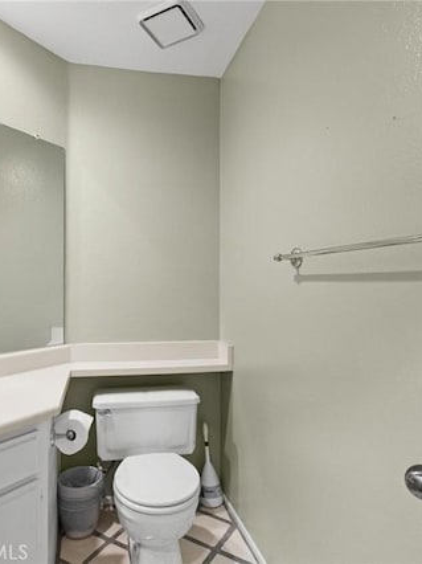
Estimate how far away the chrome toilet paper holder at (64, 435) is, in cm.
139.9
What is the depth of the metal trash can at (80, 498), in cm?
174.6
